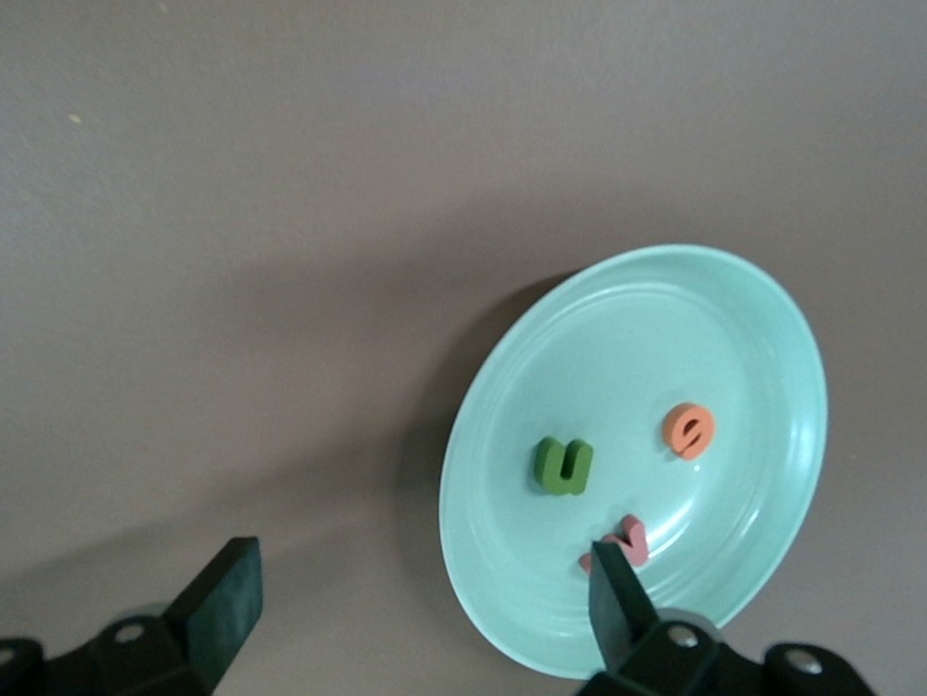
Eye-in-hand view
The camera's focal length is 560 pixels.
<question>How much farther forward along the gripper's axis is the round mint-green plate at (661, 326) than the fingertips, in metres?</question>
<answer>0.094 m along the approach axis.</answer>
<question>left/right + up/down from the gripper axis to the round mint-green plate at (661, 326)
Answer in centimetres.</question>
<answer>The gripper should go 9.9 cm right and 6.0 cm up.</answer>
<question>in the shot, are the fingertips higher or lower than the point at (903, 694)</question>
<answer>The fingertips are higher in the shot.</answer>
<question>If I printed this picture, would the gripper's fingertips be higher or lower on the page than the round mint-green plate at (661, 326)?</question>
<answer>In the picture, the gripper's fingertips appear lower than the round mint-green plate at (661, 326).</answer>
